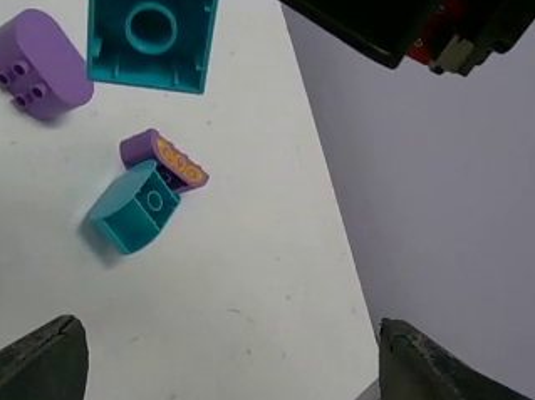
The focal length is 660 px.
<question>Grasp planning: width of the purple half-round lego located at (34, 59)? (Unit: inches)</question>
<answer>I'd say 1.9 in.</answer>
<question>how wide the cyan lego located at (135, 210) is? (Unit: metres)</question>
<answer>I'd put it at 0.054 m.</answer>
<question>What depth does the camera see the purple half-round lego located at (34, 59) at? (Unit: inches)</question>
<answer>Maybe 15.1 in.</answer>
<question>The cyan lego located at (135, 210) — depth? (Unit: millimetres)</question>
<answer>Estimated at 415 mm.</answer>
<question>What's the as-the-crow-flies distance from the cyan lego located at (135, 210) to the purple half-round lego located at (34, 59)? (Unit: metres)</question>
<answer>0.106 m or so.</answer>
